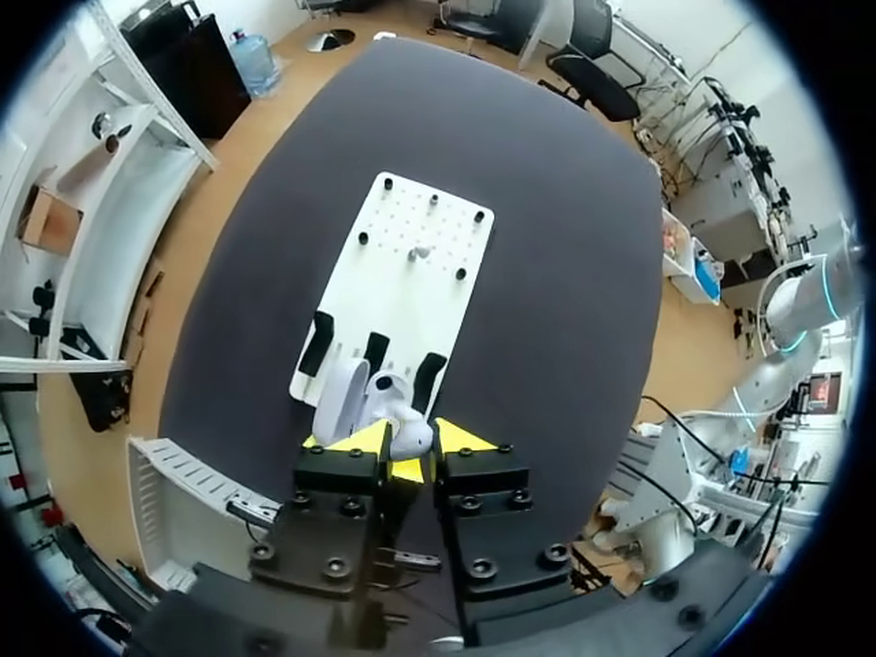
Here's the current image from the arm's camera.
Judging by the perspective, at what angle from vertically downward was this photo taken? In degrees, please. ~10°
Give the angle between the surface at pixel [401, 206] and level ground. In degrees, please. ~1°
